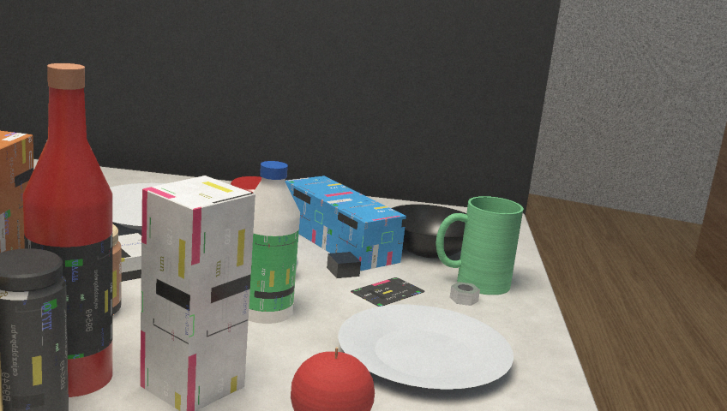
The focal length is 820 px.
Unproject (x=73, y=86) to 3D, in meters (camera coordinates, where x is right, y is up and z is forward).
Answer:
(-0.246, 0.101, 0.696)

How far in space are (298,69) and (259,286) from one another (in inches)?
23.68

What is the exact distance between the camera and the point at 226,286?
746mm

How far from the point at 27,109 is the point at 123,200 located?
362 millimetres

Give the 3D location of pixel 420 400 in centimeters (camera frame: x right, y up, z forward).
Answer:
(5.7, -19.3, 81.4)

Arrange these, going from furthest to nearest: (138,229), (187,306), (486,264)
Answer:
(138,229), (486,264), (187,306)

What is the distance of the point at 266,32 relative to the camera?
1413 mm

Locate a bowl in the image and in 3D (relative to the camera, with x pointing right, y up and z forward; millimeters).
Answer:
(429, 225), at (102, -31, 1259)

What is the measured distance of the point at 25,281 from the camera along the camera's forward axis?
653 millimetres

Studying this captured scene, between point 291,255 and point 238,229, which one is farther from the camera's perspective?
point 291,255

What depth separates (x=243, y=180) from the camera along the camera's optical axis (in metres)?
1.117

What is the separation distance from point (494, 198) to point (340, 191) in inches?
9.19

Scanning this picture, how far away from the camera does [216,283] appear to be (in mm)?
735

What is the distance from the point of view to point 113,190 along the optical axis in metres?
1.277

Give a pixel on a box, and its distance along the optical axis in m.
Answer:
(195, 290), 0.716 m

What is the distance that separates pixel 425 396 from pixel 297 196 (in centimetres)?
47.0

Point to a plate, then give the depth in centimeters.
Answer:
[426, 346], 91.5 centimeters

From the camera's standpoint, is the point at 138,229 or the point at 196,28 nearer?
the point at 138,229

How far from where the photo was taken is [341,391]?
2.330 ft

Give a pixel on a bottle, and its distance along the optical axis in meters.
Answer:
(273,247), 0.911 meters

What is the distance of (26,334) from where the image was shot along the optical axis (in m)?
0.665
